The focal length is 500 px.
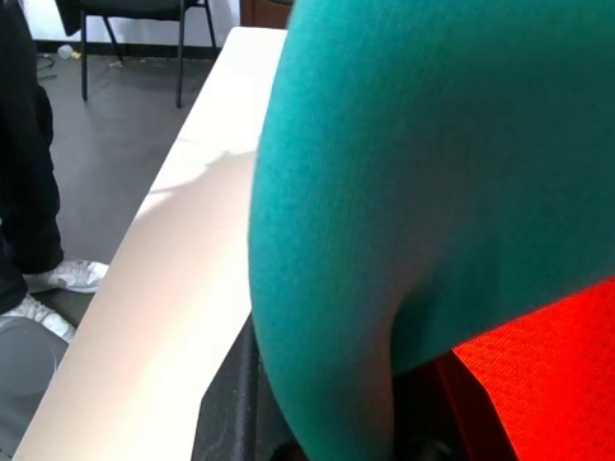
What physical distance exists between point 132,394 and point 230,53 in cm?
49.0

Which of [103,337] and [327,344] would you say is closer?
[327,344]

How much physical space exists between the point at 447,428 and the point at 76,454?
260mm

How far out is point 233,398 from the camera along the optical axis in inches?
2.45

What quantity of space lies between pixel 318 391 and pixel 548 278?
32 mm

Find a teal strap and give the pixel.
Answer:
(395, 254)

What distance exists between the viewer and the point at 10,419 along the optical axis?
324 mm

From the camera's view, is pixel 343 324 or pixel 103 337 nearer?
pixel 343 324

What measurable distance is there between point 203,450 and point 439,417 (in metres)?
0.029

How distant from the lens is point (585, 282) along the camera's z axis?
6.5cm

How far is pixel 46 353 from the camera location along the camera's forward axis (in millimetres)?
360

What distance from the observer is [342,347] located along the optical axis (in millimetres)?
55

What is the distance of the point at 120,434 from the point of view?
10.49 inches

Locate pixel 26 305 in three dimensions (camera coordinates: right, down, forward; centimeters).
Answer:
(-63.8, 17.0, 110.1)

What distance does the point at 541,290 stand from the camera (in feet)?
0.213

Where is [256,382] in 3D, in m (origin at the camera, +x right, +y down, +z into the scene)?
(-0.007, 0.019, 0.063)

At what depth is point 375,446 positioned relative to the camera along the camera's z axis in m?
0.061

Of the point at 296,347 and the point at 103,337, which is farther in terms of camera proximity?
the point at 103,337
